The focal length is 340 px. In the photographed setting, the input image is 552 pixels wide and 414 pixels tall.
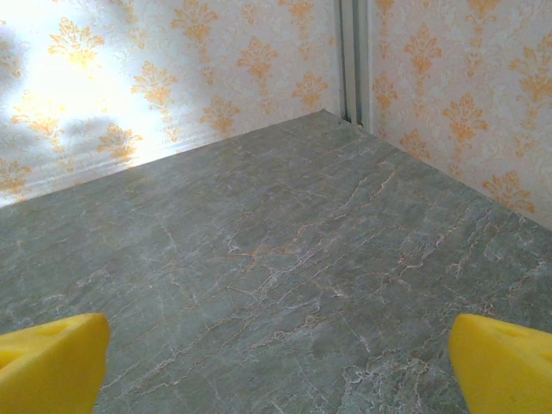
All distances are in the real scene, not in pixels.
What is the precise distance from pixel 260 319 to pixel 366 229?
11.9cm

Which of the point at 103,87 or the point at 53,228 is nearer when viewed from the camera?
the point at 53,228

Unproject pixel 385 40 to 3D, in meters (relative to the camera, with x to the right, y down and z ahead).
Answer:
(0.138, -0.214, 0.439)

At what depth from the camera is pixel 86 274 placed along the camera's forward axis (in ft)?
0.97

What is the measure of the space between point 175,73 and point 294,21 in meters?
0.18

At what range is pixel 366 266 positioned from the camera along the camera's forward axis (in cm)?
25.3

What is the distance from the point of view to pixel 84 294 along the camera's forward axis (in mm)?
275

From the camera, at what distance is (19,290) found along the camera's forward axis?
0.29 m

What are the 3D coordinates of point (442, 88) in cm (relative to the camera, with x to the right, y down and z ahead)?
(18.3, -13.1, 37.8)

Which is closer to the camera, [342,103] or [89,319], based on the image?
[89,319]

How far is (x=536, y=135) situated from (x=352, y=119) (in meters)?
0.27

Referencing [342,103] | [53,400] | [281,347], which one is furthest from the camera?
[342,103]

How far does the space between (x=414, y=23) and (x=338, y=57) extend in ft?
0.46

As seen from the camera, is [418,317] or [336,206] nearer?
[418,317]

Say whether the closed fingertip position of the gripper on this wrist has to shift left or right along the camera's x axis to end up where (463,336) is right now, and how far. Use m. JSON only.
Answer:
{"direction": "right", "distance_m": 0.048}

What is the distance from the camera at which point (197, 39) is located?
1.415 ft

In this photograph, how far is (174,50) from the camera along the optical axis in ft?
1.41

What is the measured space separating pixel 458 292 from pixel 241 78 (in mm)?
386

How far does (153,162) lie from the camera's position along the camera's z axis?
47.6 cm

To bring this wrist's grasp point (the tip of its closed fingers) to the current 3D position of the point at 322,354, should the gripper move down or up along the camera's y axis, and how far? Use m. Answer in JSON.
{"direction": "down", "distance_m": 0.055}

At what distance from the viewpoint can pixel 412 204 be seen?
30.6 cm

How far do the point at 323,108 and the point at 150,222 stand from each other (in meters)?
0.33

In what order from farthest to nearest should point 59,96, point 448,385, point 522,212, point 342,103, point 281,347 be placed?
point 342,103 > point 59,96 > point 522,212 > point 281,347 > point 448,385

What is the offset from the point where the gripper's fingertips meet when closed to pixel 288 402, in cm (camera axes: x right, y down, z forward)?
(0.4, 7.2, 8.8)

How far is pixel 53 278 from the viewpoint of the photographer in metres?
0.30

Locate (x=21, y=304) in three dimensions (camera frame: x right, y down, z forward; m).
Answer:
(-0.214, 0.083, 0.277)

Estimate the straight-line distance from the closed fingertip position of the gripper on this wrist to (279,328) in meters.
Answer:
0.14
